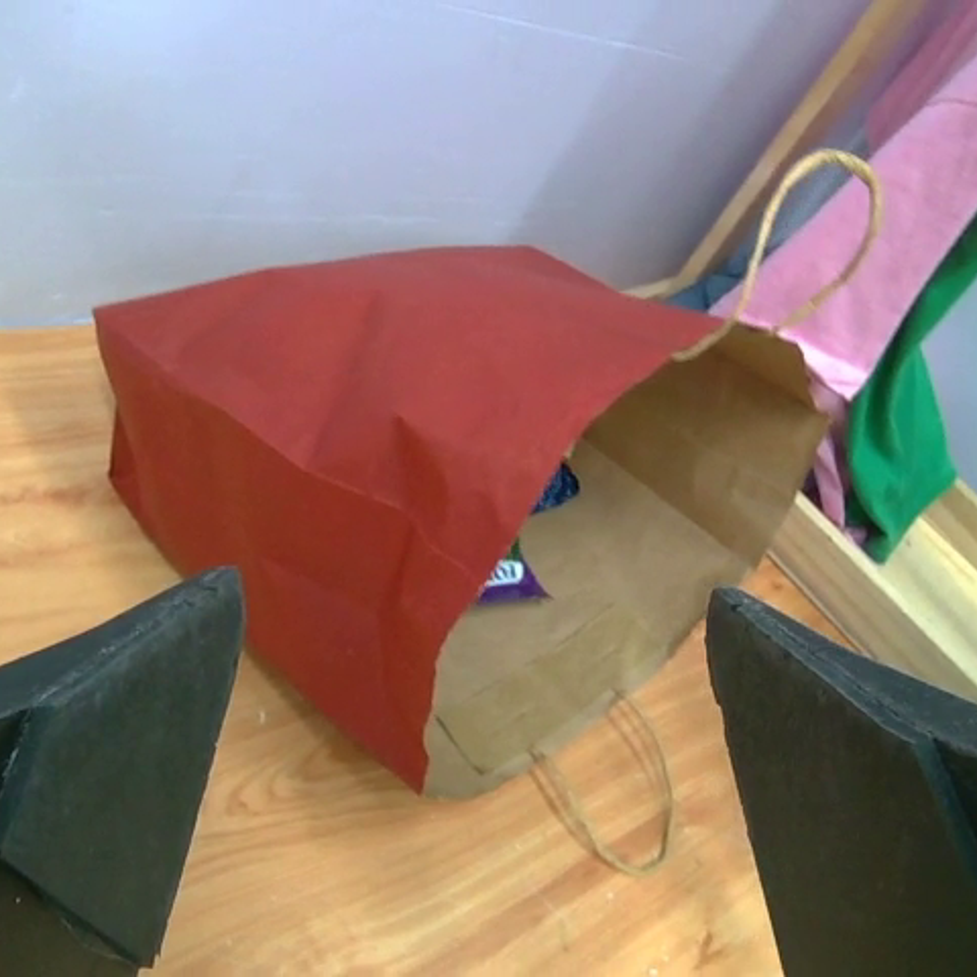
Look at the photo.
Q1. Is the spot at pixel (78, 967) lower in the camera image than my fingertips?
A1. Yes.

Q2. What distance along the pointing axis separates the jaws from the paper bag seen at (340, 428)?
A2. That'd be 14.2 cm.

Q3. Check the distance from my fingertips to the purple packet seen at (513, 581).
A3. The fingertips are 36.4 cm from the purple packet seen at (513, 581).

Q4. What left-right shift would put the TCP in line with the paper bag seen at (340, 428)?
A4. 5.6 cm to the left to line up with the paper bag seen at (340, 428).

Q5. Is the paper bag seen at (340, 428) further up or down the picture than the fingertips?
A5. The paper bag seen at (340, 428) is further up in the picture.

